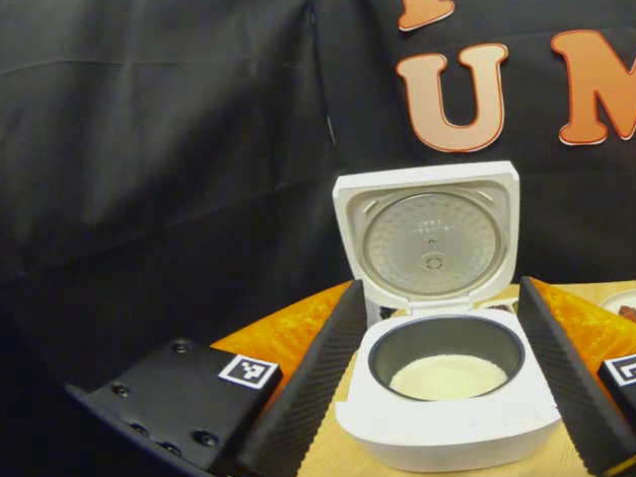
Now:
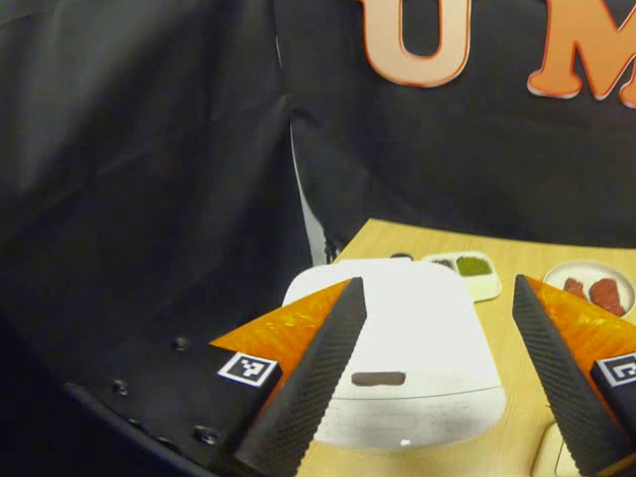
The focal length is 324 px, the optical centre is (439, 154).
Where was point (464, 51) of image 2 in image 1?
[499, 115]
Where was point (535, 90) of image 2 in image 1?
[567, 142]
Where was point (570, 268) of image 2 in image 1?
[623, 297]
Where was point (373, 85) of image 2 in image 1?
[422, 155]
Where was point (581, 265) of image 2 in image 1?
[633, 293]
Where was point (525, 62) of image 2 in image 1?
[555, 117]
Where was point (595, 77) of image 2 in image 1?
[618, 120]
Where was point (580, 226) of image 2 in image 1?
[631, 262]
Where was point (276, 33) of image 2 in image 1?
[327, 111]
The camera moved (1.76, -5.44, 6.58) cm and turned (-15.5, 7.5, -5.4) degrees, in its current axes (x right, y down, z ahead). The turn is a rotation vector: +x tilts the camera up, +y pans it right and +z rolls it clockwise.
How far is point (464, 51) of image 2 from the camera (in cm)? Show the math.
In image 1: (499, 115)
Lens distortion: too large to triangulate
Depth: about 68.1 cm
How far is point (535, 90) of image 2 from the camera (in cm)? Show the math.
In image 1: (567, 142)
Lens distortion: too large to triangulate
Depth: about 66.1 cm
